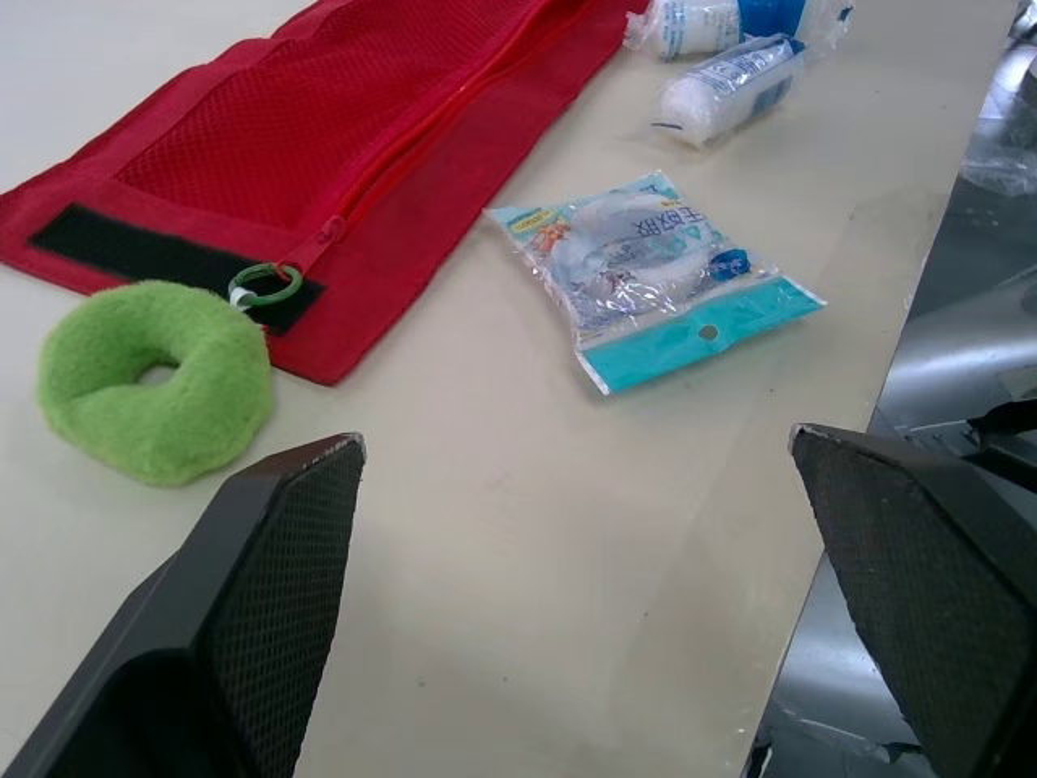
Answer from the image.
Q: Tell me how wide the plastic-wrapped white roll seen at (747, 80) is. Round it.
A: Around 1 inch.
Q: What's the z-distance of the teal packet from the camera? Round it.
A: Around 8 inches.
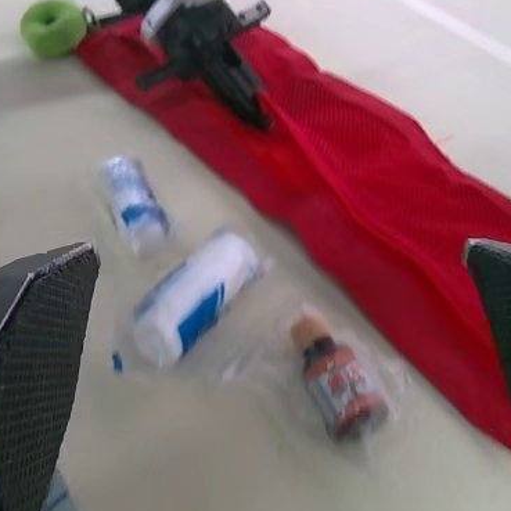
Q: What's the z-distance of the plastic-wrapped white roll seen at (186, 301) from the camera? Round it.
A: Around 11 inches.
